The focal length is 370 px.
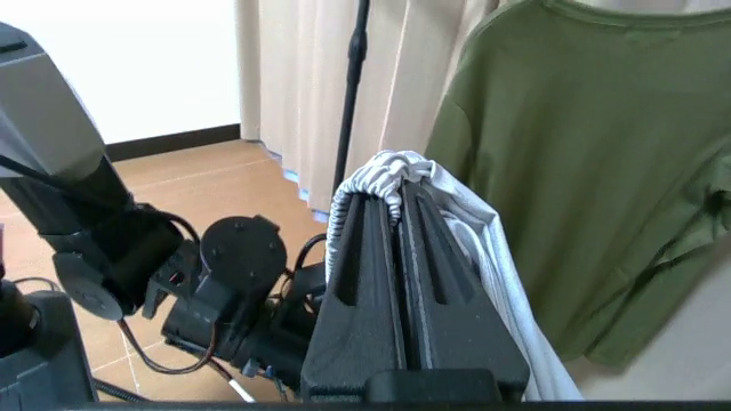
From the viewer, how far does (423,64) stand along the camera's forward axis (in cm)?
74.4

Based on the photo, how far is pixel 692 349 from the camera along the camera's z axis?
595mm

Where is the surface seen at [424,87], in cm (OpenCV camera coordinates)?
(12.5, -24.7, 76.9)

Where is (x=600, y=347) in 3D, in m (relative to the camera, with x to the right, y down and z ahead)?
(0.439, 0.260, 0.692)

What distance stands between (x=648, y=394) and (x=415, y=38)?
78.8 cm

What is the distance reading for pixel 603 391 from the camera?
739mm

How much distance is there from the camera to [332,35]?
90.1cm

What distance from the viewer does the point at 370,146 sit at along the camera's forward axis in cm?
97.8

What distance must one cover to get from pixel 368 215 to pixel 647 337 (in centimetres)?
74.1

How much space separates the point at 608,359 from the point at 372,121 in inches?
27.47

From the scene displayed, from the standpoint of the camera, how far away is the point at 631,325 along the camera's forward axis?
2.091 ft

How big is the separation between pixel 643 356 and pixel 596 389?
14.0 cm

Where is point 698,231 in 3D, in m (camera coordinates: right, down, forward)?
(0.463, 0.033, 0.514)

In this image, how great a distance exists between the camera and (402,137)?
84.9cm

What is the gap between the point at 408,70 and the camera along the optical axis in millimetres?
759

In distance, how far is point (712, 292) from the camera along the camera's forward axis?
54.7cm
